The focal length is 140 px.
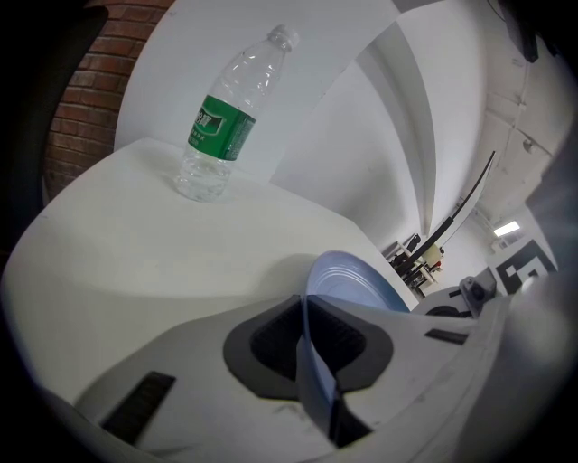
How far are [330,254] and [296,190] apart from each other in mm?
518

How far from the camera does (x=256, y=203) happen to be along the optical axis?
241mm

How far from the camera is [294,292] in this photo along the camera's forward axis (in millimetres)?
147

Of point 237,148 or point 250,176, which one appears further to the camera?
point 250,176

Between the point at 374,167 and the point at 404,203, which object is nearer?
the point at 374,167

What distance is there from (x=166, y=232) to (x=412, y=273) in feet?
9.591

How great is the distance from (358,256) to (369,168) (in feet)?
2.153

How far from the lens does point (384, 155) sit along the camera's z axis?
682mm

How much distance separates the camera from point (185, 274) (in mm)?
91

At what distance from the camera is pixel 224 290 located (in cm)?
10.3

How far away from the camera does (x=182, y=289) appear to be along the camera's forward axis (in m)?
0.082

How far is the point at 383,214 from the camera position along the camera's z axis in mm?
1189

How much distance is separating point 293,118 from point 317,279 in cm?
33.7

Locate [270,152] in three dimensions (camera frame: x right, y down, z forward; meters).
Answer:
(-0.054, -0.189, 0.305)

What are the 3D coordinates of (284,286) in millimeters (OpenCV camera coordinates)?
(-10, 63, 143)

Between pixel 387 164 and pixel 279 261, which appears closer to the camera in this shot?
pixel 279 261

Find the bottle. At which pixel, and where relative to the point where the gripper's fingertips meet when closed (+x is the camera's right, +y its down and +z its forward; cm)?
[225,118], offset (-7.1, -15.8, -1.1)

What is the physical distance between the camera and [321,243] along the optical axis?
27.1 cm
